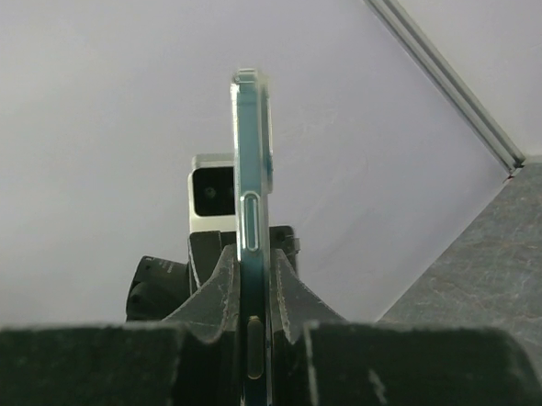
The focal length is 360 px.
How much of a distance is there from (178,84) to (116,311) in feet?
1.372

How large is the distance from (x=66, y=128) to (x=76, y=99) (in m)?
0.050

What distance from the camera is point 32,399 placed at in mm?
29

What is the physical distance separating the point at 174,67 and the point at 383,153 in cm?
41.5

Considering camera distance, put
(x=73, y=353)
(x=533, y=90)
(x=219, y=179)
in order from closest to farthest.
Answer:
(x=73, y=353), (x=219, y=179), (x=533, y=90)

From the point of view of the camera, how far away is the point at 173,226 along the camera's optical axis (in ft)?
2.102

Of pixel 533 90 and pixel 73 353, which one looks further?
pixel 533 90

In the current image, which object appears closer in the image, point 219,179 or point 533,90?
point 219,179

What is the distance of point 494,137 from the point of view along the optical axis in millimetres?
705

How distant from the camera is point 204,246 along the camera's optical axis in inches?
9.06

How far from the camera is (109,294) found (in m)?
0.632

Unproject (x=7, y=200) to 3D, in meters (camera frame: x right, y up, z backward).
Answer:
(-0.441, 0.004, -0.587)

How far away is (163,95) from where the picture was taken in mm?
611

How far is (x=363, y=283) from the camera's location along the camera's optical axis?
71.6 centimetres

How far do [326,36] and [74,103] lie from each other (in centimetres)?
45.4

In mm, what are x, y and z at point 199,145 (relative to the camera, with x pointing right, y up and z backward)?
(-126, 101, -631)

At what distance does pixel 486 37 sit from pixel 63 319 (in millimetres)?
849

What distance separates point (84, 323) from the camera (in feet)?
2.074

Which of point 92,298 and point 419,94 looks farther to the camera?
point 419,94

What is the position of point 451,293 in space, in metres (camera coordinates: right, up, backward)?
(0.282, -0.141, -0.562)

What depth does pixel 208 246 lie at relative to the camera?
0.757ft

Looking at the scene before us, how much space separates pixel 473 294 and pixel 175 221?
49.3 centimetres

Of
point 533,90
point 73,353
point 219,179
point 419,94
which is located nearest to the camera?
point 73,353
